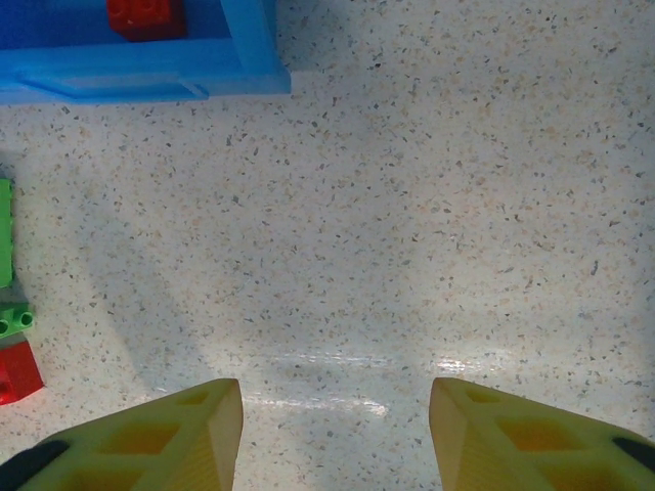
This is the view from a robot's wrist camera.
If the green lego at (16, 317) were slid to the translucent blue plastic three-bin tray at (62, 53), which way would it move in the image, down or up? up
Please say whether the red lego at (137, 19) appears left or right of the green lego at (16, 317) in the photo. right
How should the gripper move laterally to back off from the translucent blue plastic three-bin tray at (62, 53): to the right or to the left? right
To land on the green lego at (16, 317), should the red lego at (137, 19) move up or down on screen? down
